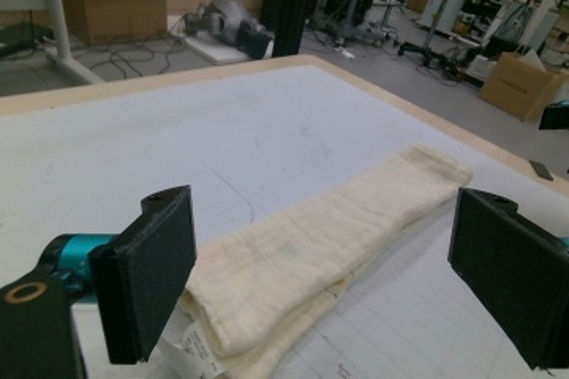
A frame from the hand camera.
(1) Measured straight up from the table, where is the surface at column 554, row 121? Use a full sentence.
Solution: The surface at column 554, row 121 is 94 mm above the table.
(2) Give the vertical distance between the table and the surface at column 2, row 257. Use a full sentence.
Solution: Measured up from the table, the surface at column 2, row 257 is at 0 mm.
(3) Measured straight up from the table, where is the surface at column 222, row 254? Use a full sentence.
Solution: Relative to the table, the height of the surface at column 222, row 254 is 17 mm.
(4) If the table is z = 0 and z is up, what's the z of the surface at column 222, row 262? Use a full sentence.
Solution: The surface at column 222, row 262 is 16 mm above the table.
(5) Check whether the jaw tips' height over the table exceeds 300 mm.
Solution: no
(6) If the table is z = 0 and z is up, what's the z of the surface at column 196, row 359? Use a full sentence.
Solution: Relative to the table, the height of the surface at column 196, row 359 is 16 mm.
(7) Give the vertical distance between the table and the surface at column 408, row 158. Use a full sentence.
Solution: Relative to the table, the height of the surface at column 408, row 158 is 21 mm.
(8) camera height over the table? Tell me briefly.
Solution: The lens's height over the table is 184 mm.
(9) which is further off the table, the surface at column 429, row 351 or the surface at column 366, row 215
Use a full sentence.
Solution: Of the surface at column 429, row 351 and the surface at column 366, row 215, the surface at column 366, row 215 is higher.
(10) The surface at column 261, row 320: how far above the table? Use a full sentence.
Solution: The surface at column 261, row 320 is 16 mm above the table.
